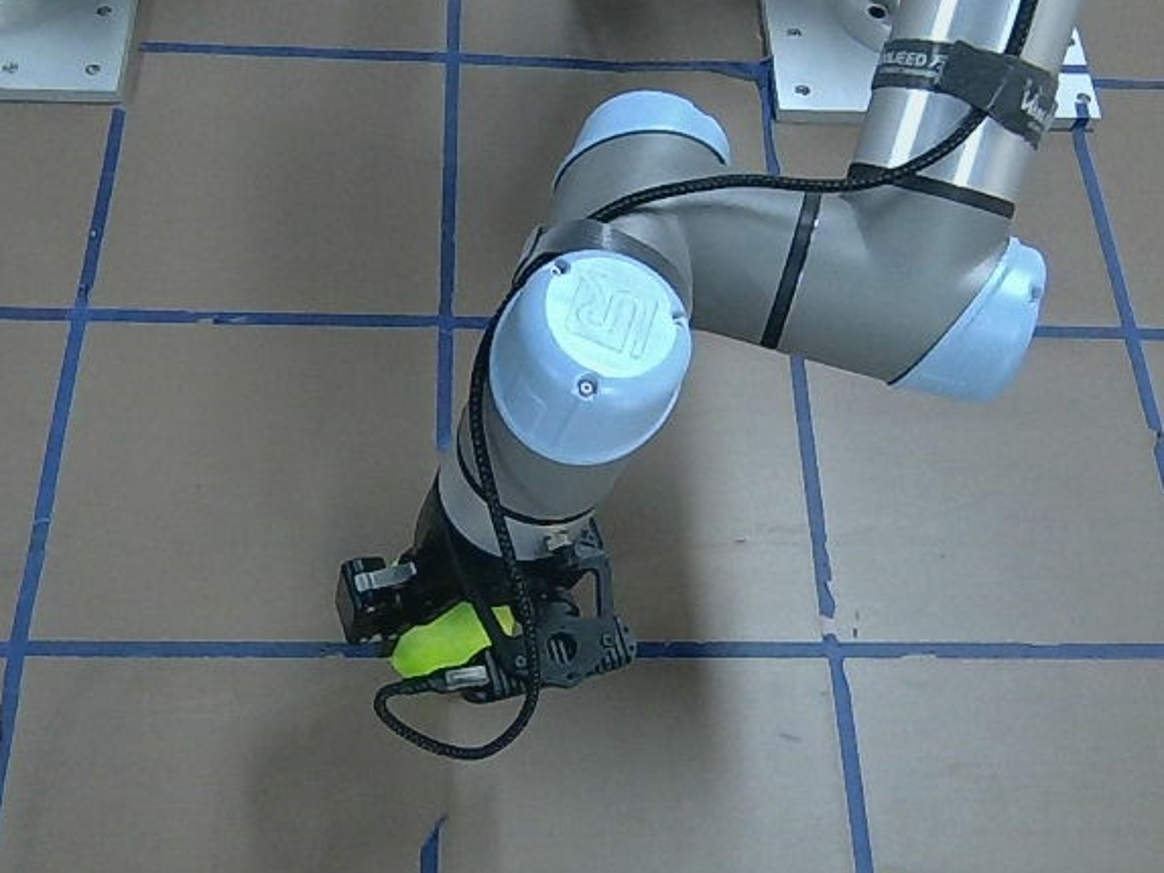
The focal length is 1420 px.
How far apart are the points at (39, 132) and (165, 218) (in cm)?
12.7
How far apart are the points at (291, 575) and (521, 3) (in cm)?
52.4
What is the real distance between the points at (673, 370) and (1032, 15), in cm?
21.5
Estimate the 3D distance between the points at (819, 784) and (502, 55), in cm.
60.2
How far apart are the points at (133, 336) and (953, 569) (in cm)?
56.1
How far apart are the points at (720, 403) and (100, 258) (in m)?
0.44
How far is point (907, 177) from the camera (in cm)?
60.2
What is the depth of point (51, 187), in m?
1.02
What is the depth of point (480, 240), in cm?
100.3
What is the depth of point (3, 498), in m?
0.89
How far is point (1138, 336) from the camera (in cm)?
99.3
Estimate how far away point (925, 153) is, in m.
0.60
